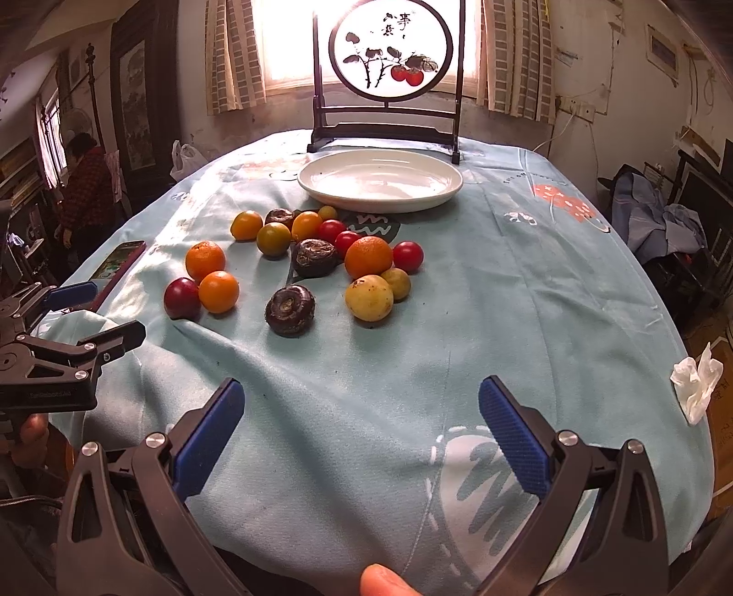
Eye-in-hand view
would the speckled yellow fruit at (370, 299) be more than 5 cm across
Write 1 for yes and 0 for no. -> 0
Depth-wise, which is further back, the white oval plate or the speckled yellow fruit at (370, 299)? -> The white oval plate.
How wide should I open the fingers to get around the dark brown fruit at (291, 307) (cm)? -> 4.3 cm.
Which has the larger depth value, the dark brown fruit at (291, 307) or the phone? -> The phone.
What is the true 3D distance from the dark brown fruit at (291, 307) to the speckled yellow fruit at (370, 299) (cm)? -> 6.3 cm.
